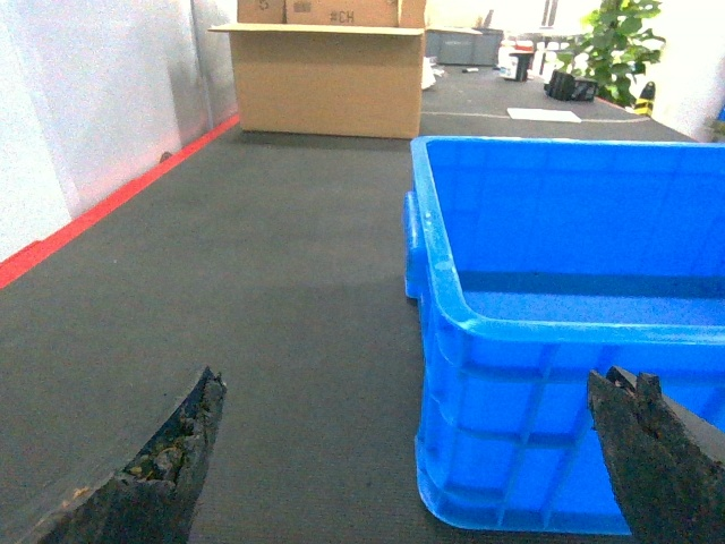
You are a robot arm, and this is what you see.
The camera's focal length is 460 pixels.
Question: What's the camera's distance to the point at (168, 32)? Answer in centimeters. A rough figure will do.
Answer: Somewhere near 101 cm.

Question: Depth of the point at (445, 312) from the viewer? Answer in centimeters. A rough figure will do.
Answer: Approximately 22 cm.

Question: Distance of the point at (104, 431) from the lens? Answer in centimeters. A rough figure will do.
Answer: It's about 36 cm away.

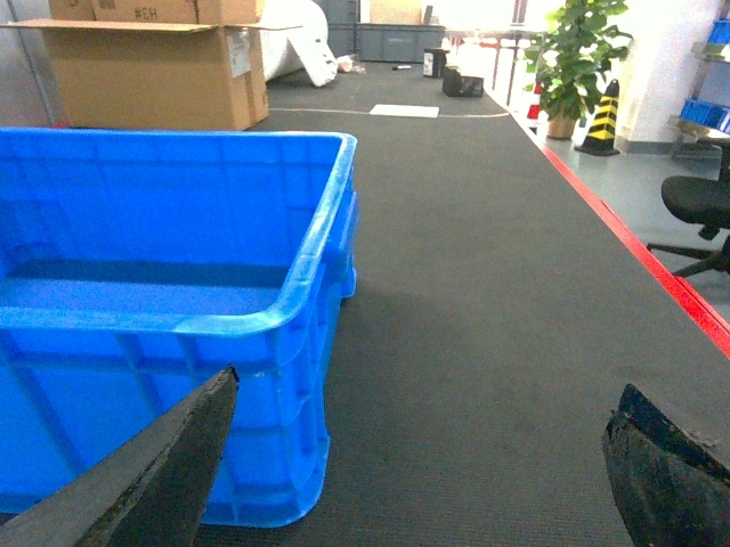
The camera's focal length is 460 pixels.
Question: What's the camera's distance to the point at (58, 430)? Answer in centimeters. A rough figure will do.
Answer: Somewhere near 25 cm.

Question: Depth of the point at (662, 439) from the viewer? Answer in centimeters. A rough figure will do.
Answer: Approximately 8 cm.

Question: Distance of the point at (338, 367) from the lens? Answer in centimeters. A rough figure will do.
Answer: It's about 42 cm away.

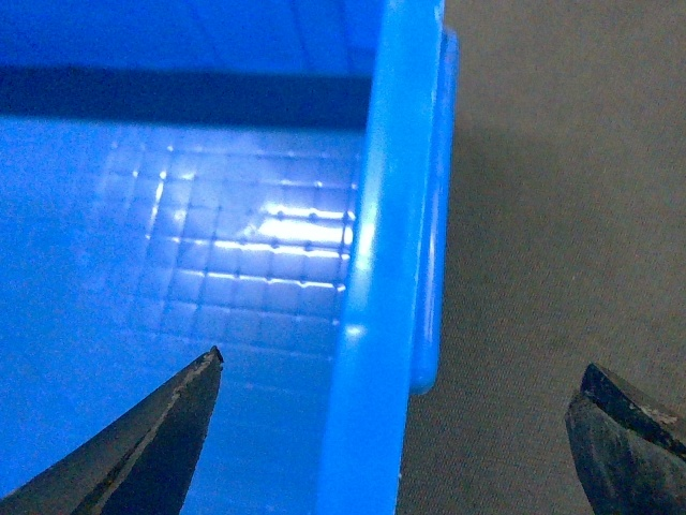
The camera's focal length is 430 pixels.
Question: What's the camera's distance to the point at (69, 391)? Answer in centimeters. A rough figure will do.
Answer: Somewhere near 26 cm.

Question: Depth of the point at (61, 140) from the viewer? Answer in centimeters. A rough figure will do.
Answer: Approximately 32 cm.

Question: Distance of the point at (666, 116) from the lens? Answer in centimeters. A rough figure will do.
Answer: It's about 29 cm away.

